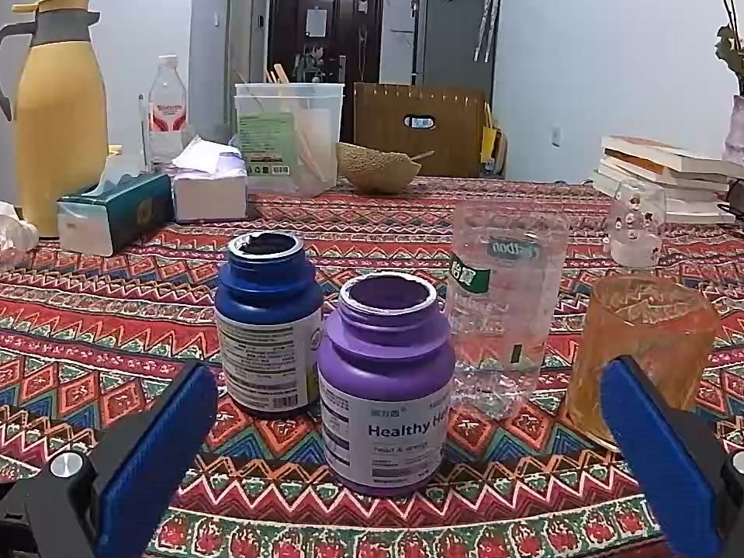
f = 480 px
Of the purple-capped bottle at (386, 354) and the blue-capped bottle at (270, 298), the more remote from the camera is the blue-capped bottle.
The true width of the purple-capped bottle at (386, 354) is 5.7 centimetres.
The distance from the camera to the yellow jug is 46.0 centimetres.
